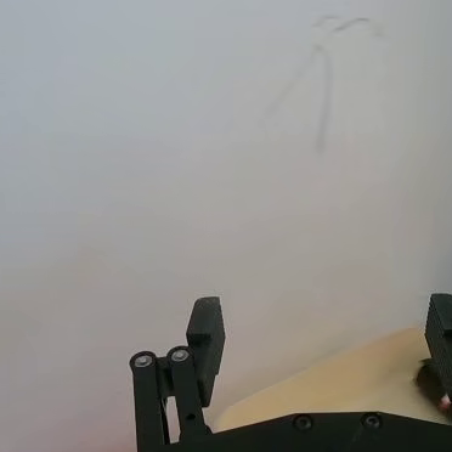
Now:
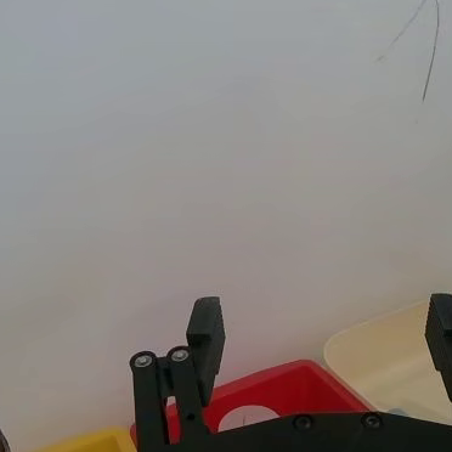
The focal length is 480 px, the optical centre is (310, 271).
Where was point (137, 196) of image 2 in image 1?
out of view
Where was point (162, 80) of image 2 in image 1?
[7, 131]
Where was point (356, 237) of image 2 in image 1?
[254, 295]
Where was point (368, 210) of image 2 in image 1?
[266, 266]
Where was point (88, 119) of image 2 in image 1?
out of view
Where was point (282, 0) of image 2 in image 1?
[155, 47]
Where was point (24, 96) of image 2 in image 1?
out of view
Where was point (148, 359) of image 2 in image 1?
on the gripper
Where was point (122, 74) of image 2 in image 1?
out of view
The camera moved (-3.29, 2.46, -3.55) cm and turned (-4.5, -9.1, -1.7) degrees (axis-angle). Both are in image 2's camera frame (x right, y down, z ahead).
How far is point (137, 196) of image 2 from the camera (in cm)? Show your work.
Match in image 1: out of view, so can't triangulate
Depth by eye ≈ 39.5 cm
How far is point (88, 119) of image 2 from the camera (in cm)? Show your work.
Match in image 1: out of view, so can't triangulate
Depth by eye ≈ 35.4 cm
